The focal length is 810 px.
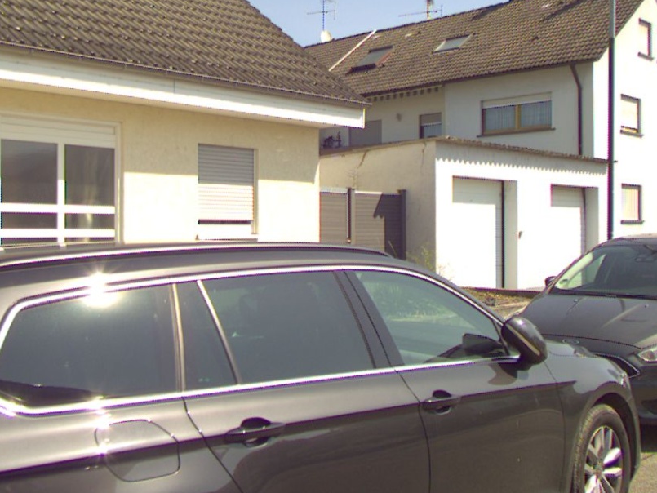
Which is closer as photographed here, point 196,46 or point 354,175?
point 196,46

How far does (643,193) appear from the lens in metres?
29.2

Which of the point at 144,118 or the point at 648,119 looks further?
the point at 648,119

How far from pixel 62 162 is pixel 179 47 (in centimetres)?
219

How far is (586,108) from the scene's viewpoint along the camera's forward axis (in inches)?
1036

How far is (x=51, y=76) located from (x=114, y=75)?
870mm

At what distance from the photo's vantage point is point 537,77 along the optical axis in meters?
27.4

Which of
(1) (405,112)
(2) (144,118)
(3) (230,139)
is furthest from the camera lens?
(1) (405,112)

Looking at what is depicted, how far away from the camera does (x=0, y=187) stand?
28.4ft

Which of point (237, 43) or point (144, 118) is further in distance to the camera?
point (237, 43)

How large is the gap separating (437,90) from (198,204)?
71.5 feet

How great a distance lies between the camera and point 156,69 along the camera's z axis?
371 inches

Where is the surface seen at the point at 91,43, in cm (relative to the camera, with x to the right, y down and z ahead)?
(-273, -225, 897)

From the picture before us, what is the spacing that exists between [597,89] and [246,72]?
17.9 meters

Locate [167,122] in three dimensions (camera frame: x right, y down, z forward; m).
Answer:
(-2.12, -1.58, 10.46)

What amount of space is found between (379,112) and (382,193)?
19027mm

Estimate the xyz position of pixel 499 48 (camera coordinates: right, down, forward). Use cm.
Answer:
(576, -661, 2912)

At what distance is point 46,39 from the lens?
835cm

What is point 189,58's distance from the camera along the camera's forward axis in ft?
33.3

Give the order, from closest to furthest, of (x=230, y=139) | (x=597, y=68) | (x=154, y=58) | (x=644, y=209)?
(x=154, y=58)
(x=230, y=139)
(x=597, y=68)
(x=644, y=209)

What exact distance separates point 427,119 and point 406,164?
1724 cm

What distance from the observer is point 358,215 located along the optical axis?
45.5 ft

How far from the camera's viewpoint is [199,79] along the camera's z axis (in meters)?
10.0
